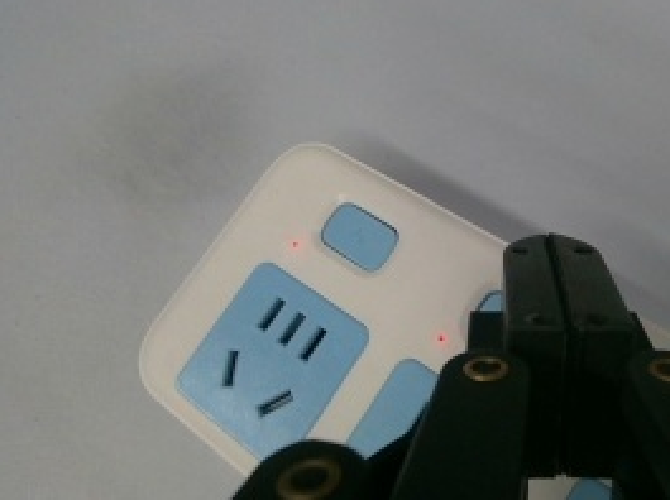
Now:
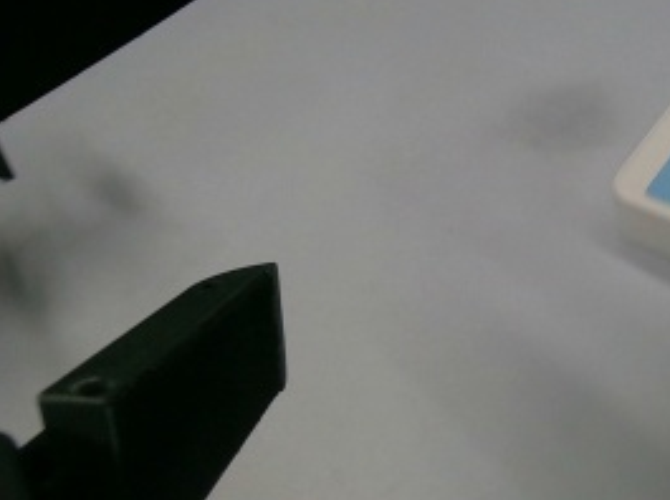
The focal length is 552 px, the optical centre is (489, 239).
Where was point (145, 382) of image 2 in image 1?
on the gripper
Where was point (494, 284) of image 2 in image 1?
[27, 465]
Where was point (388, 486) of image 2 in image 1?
out of view
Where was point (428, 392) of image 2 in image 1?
out of view
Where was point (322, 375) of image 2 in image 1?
out of view
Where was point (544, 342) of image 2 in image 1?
out of view
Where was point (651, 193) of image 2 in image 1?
[185, 379]
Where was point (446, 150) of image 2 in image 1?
[5, 190]
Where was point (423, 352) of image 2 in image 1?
out of view
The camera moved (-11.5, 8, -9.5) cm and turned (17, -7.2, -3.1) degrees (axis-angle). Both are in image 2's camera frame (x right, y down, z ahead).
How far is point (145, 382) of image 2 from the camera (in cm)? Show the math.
Match in image 1: it moves with the camera, so can't triangulate
Depth ≈ 6.1 cm
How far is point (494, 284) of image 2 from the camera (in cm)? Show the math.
Match in image 1: (27, 465)
Lens distortion: small
Without the rotation = (27, 465) rotated by (-17, 7.2, 3.1) degrees = (53, 624)
Parallax in x = 53 - 494 = -441 px
Pixels from centre = 53 - 489 = -436 px
Depth = (focal length · move right - pixels from centre · move ahead) / parallax = (552 · (-11.5) - (-436) · (-9.5)) / (-441) = (-6348 - 4142) / (-441) = -10490 / (-441) = 23.8 cm
